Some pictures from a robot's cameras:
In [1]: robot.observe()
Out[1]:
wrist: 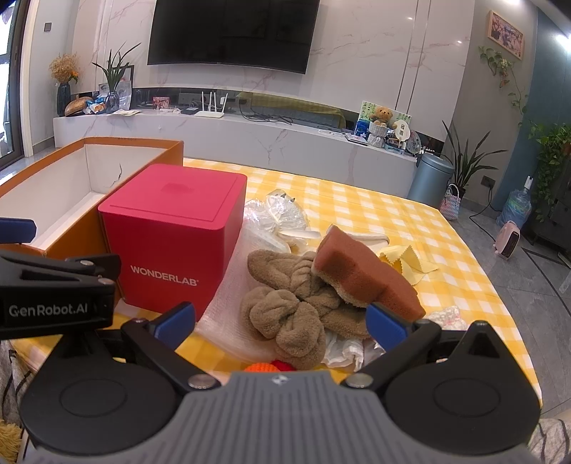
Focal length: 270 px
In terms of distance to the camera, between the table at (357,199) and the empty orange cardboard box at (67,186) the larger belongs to the table.
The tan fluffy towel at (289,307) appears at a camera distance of 0.219 meters.
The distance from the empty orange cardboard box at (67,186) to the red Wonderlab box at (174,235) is 0.342 meters.
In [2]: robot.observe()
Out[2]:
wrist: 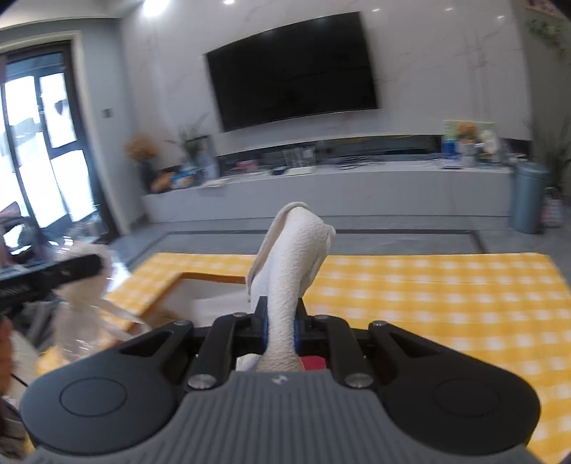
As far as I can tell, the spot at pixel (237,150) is 2.018 meters from the camera.
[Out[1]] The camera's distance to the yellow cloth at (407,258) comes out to 0.351 meters.
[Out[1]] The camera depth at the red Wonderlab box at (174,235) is 0.198 meters.
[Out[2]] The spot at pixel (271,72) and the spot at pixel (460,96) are 1.267 meters apart.
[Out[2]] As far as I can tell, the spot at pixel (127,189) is 2.306 meters from the camera.
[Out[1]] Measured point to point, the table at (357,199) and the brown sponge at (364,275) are 0.370 meters apart.
